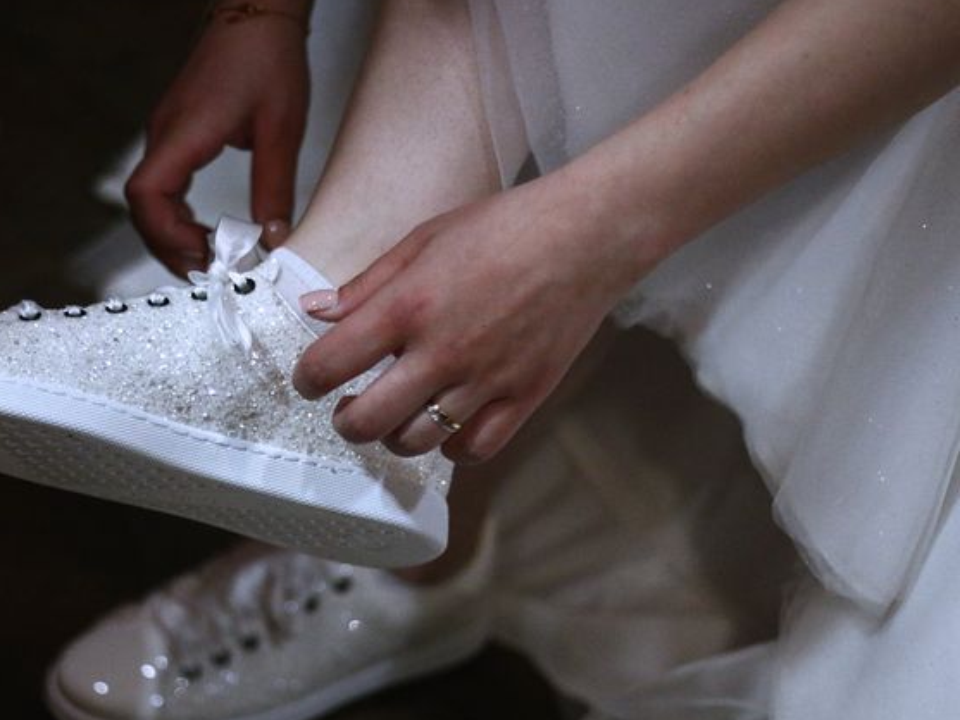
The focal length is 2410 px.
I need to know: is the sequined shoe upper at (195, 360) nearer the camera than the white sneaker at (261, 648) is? Yep.
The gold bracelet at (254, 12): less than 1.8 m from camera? Yep.
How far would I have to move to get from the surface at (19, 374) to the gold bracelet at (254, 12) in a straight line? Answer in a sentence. The estimated distance from the gold bracelet at (254, 12) to the surface at (19, 374) is 25.9 cm.
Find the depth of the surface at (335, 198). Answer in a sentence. Measured from the camera, the surface at (335, 198) is 102.6 cm away.
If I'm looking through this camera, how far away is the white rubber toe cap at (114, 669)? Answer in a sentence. In camera coordinates, the white rubber toe cap at (114, 669) has a depth of 127.7 cm.
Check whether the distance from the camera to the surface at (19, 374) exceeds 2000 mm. Nope.
